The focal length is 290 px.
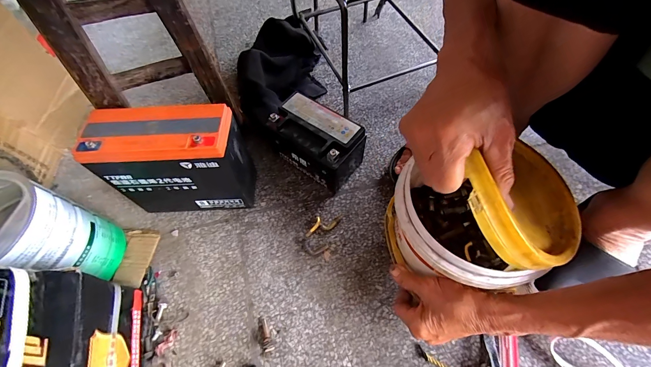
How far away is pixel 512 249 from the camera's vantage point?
0.222 m

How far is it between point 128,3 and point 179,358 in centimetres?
44.2

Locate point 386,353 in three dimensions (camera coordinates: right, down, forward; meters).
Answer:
(0.081, 0.223, 0.375)

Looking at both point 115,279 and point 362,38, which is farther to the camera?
point 362,38

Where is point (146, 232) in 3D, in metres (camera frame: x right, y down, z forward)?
(-0.288, 0.078, 0.459)

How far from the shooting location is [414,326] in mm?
322

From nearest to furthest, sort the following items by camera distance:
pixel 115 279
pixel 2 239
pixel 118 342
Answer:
pixel 2 239
pixel 118 342
pixel 115 279

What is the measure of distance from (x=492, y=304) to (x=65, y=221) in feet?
1.630

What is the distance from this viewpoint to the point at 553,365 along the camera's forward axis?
1.182 ft

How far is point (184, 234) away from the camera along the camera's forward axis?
46.4 cm

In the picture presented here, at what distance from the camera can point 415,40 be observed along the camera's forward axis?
2.281ft

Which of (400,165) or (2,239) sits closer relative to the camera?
(2,239)

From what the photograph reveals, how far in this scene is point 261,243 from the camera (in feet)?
1.484

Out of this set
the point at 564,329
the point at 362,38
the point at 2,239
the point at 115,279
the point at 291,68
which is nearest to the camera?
the point at 564,329

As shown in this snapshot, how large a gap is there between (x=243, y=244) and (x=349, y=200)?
0.186 metres

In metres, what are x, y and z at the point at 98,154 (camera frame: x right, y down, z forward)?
(-0.272, -0.035, 0.342)

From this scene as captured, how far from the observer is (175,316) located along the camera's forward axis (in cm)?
40.3

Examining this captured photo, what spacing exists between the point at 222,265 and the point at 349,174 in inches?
10.11

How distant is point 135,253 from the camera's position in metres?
0.441

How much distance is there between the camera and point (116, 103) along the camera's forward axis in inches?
15.30

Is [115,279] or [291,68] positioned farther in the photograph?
[291,68]

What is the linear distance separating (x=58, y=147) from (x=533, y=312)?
70.7 centimetres

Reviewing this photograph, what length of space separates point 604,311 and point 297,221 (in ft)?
1.196
